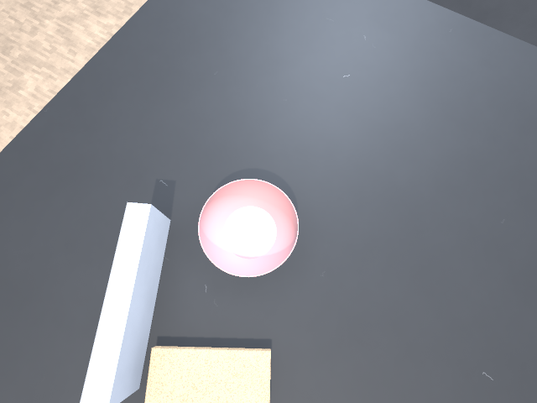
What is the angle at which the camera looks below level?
72 deg
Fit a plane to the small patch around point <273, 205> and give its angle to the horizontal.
44 deg
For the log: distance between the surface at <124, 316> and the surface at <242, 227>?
5.5 inches
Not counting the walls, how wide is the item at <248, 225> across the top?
3.9 inches
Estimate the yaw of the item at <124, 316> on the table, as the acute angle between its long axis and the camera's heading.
2 deg
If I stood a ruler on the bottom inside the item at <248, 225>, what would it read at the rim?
1.2 inches
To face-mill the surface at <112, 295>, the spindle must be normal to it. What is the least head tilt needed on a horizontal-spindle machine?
90 deg
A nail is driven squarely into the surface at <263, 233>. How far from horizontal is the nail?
90 deg
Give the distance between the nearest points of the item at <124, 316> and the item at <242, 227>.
1.6 inches
